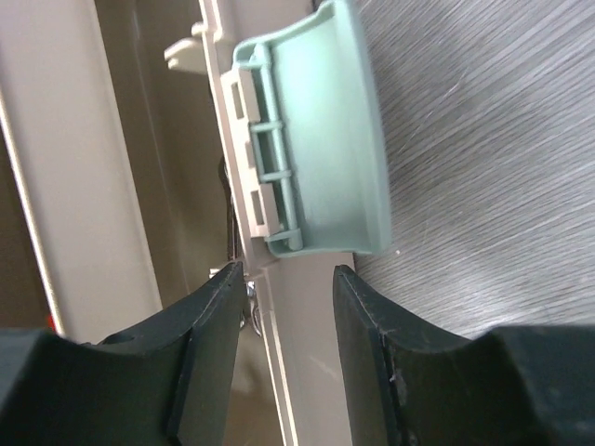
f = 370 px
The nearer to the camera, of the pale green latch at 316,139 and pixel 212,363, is pixel 212,363.
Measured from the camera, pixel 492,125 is 18.6cm away.
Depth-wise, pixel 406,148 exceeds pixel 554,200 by 3.7cm.
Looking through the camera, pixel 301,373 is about 17.3cm away.
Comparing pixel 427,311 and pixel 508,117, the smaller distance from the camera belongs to pixel 508,117.
